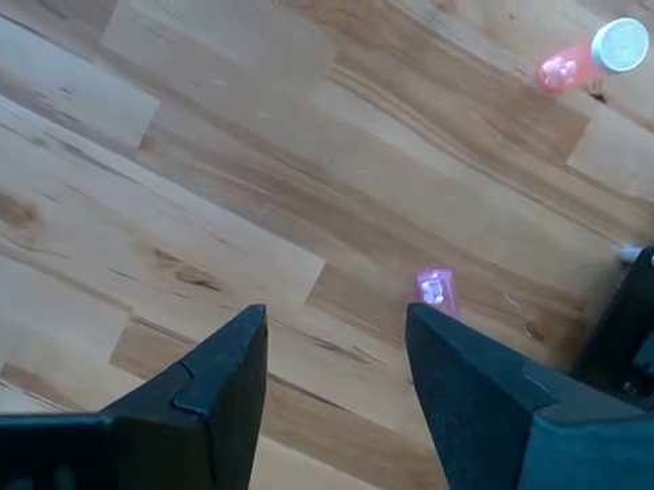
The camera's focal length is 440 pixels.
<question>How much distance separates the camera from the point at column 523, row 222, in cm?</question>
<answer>31.1 cm</answer>
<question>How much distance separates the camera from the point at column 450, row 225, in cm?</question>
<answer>30.6 cm</answer>
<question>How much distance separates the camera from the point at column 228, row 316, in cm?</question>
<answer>30.0 cm</answer>
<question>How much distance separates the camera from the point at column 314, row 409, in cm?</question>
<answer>31.4 cm</answer>
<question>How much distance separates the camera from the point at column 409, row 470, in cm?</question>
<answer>32.7 cm</answer>
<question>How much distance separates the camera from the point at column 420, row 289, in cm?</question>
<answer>31.0 cm</answer>
